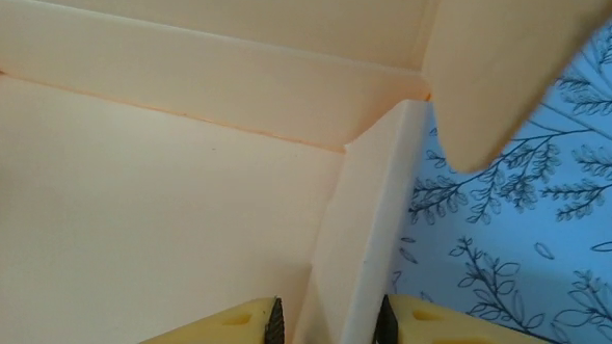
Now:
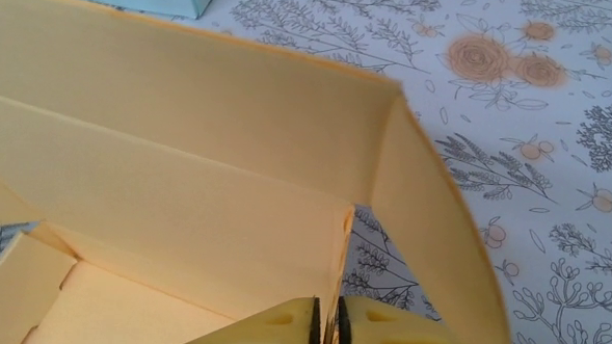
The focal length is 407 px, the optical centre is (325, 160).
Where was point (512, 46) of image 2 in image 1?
out of view
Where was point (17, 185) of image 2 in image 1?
out of view
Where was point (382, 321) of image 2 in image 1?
on the gripper
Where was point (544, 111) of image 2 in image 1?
out of view
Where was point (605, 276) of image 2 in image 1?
out of view
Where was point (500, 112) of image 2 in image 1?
out of view
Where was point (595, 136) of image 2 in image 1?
out of view
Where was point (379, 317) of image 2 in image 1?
on the gripper
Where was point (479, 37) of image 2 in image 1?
out of view
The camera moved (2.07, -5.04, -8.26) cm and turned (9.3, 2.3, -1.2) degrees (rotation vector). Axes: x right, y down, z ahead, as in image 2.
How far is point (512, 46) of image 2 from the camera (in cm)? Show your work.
Match in image 1: out of view, so can't triangulate
Depth by eye ≈ 28.8 cm
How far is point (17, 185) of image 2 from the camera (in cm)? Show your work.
Match in image 1: out of view, so can't triangulate
Depth by eye ≈ 15.1 cm
